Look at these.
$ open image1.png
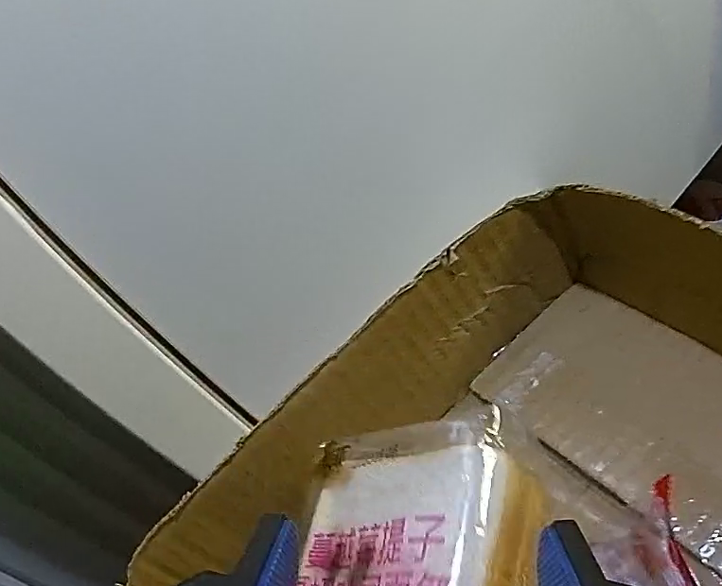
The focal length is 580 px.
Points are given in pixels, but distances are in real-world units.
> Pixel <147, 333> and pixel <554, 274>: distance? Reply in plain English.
The 3D distance between pixel <147, 333> and pixel <554, 274> comes to 192 mm.
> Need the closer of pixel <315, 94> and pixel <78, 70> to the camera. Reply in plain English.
When pixel <315, 94> and pixel <78, 70> are compared by distance to the camera, the closer is pixel <78, 70>.
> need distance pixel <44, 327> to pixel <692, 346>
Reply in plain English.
The 3D distance between pixel <44, 327> and pixel <692, 346> comes to 272 mm.
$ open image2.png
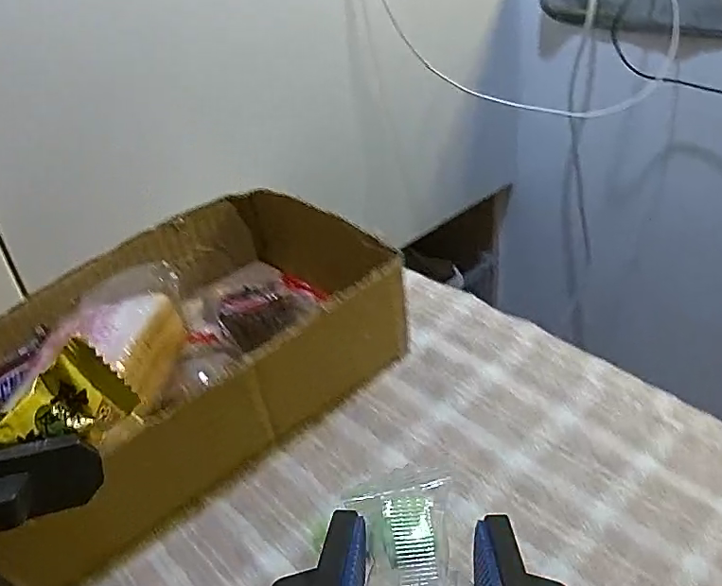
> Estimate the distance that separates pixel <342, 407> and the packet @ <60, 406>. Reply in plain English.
The distance separating pixel <342, 407> and the packet @ <60, 406> is roughly 190 mm.
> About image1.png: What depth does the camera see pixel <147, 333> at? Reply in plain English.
The distance between the lens and pixel <147, 333> is 256 mm.
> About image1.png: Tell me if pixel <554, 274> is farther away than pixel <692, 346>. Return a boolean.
True
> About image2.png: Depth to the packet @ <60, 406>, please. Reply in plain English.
The depth of the packet @ <60, 406> is 133 mm.
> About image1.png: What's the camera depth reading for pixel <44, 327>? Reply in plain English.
The distance from the camera to pixel <44, 327> is 219 mm.
